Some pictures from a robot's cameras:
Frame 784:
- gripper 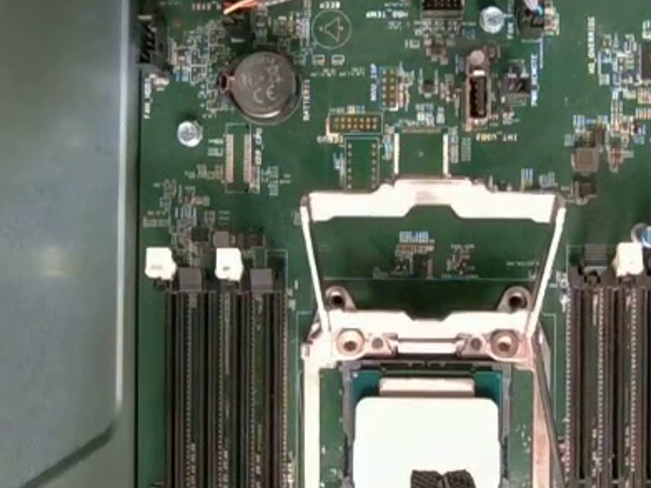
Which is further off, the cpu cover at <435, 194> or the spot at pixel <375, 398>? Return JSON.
{"estimate": "spot at pixel <375, 398>"}
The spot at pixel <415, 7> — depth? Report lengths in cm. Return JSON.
{"estimate_cm": 20.3}
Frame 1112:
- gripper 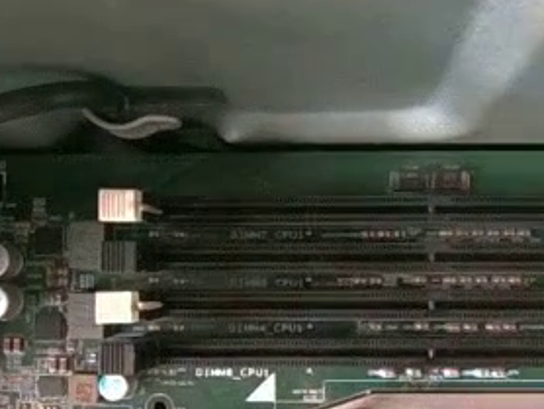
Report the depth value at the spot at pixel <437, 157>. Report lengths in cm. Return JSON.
{"estimate_cm": 16.9}
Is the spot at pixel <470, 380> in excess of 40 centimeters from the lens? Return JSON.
{"estimate": false}
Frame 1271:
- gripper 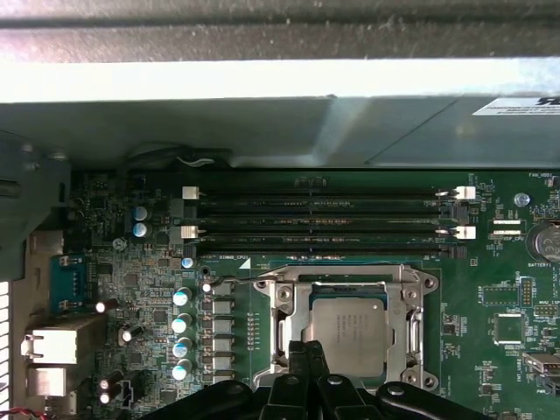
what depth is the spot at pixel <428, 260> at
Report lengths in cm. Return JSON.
{"estimate_cm": 19.4}
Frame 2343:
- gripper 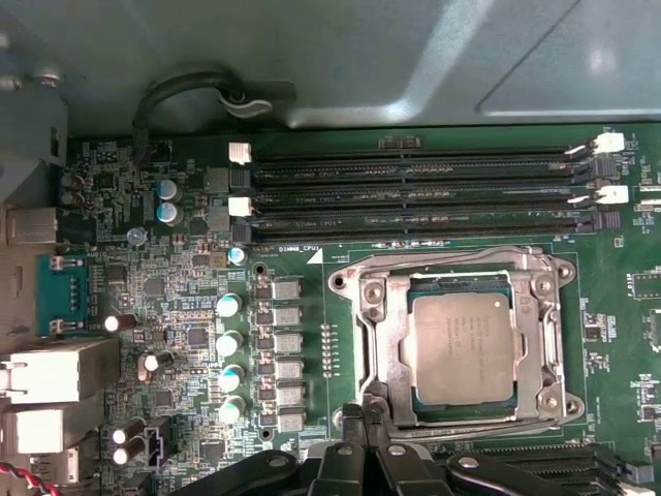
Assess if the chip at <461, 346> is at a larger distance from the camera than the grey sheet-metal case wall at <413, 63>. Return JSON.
{"estimate": true}
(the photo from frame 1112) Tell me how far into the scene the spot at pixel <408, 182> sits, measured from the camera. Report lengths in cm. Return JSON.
{"estimate_cm": 16.9}
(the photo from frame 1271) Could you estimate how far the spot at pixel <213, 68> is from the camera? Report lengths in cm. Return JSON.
{"estimate_cm": 4.7}
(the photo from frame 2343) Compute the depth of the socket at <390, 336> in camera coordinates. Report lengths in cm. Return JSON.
{"estimate_cm": 16.0}
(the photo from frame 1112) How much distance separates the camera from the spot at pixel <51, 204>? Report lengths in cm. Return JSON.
{"estimate_cm": 17.7}
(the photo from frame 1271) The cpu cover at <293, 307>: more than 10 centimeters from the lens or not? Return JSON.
{"estimate": true}
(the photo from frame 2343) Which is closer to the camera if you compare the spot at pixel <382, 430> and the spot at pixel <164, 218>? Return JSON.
{"estimate": "spot at pixel <382, 430>"}
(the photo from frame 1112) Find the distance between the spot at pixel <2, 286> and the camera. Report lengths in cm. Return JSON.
{"estimate_cm": 17.0}
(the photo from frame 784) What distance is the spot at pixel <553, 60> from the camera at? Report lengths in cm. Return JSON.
{"estimate_cm": 19.8}
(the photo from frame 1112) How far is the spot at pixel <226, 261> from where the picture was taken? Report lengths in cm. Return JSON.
{"estimate_cm": 17.1}
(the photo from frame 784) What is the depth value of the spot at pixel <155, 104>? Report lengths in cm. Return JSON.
{"estimate_cm": 21.4}
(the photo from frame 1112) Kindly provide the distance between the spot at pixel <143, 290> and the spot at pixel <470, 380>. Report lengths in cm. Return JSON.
{"estimate_cm": 7.4}
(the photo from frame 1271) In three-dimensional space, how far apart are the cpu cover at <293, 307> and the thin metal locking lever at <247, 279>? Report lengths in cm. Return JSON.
{"estimate_cm": 3.0}
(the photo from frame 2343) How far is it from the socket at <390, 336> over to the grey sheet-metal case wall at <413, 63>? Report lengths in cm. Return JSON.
{"estimate_cm": 9.8}
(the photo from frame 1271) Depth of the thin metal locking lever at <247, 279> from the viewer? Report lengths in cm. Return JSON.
{"estimate_cm": 19.2}
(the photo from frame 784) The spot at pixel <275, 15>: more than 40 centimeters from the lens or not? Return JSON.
{"estimate": false}
